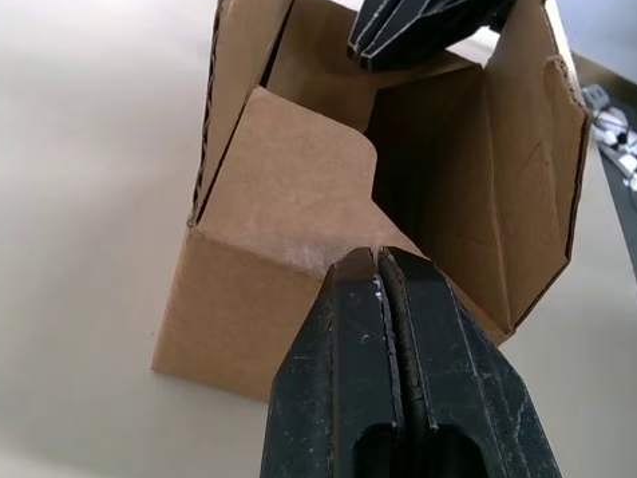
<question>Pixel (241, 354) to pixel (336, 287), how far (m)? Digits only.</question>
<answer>0.050</answer>
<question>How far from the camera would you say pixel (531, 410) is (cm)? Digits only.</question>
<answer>6.2</answer>
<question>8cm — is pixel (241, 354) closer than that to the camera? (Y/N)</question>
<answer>N.</answer>
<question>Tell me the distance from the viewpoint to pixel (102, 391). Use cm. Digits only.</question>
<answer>12.2</answer>
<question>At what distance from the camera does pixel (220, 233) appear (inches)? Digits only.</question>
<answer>3.8</answer>
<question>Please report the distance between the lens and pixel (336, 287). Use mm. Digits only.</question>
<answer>77</answer>
